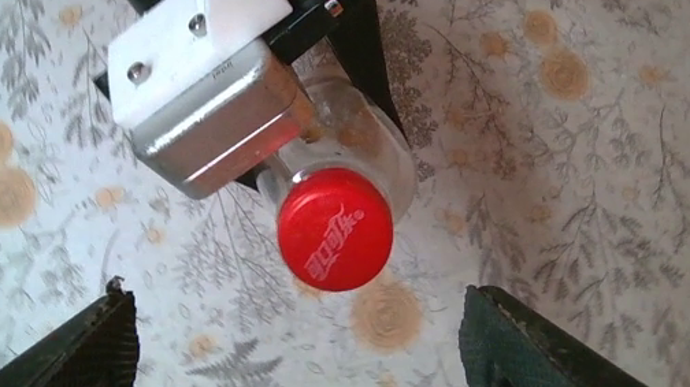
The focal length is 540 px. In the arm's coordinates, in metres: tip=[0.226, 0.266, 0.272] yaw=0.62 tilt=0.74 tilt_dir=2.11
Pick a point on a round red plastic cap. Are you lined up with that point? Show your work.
Round red plastic cap: at (336, 230)
Spot straight below the gripper: (270, 293)
Gap right in the image ≈ 0.011 m
Gap up in the image ≈ 0.018 m
Image right, in the arm's axes = (cos(yaw), sin(yaw)) = (cos(0.62), sin(0.62)) = (0.814, 0.581)
Image up, in the arm's axes = (-sin(yaw), cos(yaw)) = (-0.581, 0.814)
Move = gap right · image right + gap up · image up = 0.011 · (0.814, 0.581) + 0.018 · (-0.581, 0.814) = (-0.002, 0.021) m
New position = tip + move = (0.226, 0.266) + (-0.002, 0.021) = (0.224, 0.287) m
Length of the move = √((-0.002)² + 0.021²) = 0.021 m
Lined up (within 0.02 m)? 0.021 ≥ 0.02, so no
